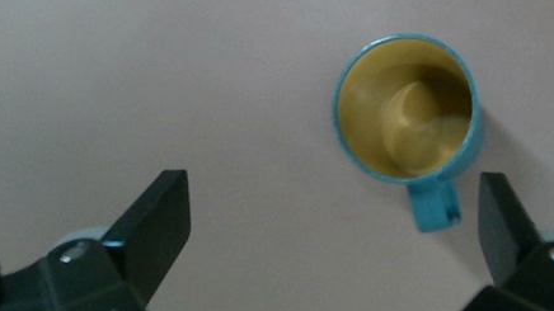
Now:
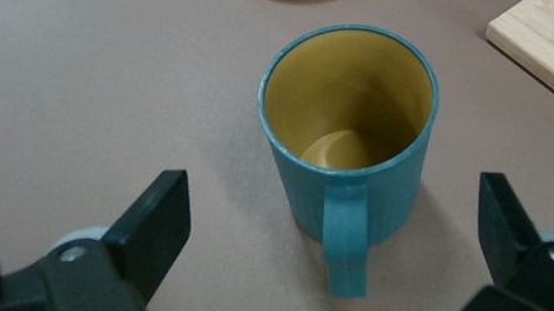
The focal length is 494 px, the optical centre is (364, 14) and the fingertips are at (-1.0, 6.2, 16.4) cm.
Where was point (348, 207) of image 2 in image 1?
[427, 198]
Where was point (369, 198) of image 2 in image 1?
[442, 184]
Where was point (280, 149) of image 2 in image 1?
[362, 170]
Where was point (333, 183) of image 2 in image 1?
[410, 185]
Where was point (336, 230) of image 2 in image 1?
[420, 215]
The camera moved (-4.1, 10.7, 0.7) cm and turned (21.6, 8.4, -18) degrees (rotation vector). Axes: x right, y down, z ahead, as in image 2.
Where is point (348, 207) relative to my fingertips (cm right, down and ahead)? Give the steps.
Match in image 1: (427, 198)
Lens distortion: small
Without the rotation = (427, 198) rotated by (-21.6, -8.4, 18) degrees = (251, 458)
Shift in y = 458 - 207 = 251 px
Pixels from centre = 458 - 14 = 444 px
Depth = (focal length * move down - pixels from centre * move ahead) / shift = (494 * 10.7 - 444 * 0.7) / 251 = (5285.8 - 310.8) / 251 = 4975 / 251 = 19.8 cm
Right of the camera = (x - centre x) * depth / focal length = (348 - 364) * 19.8 / 494 = -0.6 cm
Down from the camera = (y - centre y) * depth / focal length = (207 - 14) * 19.8 / 494 = 7.7 cm
From the fingertips = (right, down, depth) - fingertips = (-0.6, 7.7, 19.8) - (-1.0, 6.2, 16.4) = (0.4, 1.5, 3.4) cm
Is that point where the fingertips would close? no
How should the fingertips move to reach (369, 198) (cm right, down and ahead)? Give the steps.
Match in image 1: (442, 184)
Lens distortion: small
Without the rotation = (442, 184) rotated by (-21.6, -8.4, 18) degrees = (275, 442)
Shift in y = 442 - 198 = 244 px
Pixels from centre = 442 - 14 = 428 px
Depth = (focal length * move down - pixels from centre * move ahead) / shift = (494 * 10.7 - 428 * 0.7) / 244 = (5285.8 - 299.6) / 244 = 4986.2 / 244 = 20.4 cm
Right of the camera = (x - centre x) * depth / focal length = (369 - 364) * 20.4 / 494 = 0.2 cm
Down from the camera = (y - centre y) * depth / focal length = (198 - 14) * 20.4 / 494 = 7.6 cm
From the fingertips = (right, down, depth) - fingertips = (0.2, 7.6, 20.4) - (-1.0, 6.2, 16.4) = (1.2, 1.4, 4.0) cm
Is that point where the fingertips would close? no
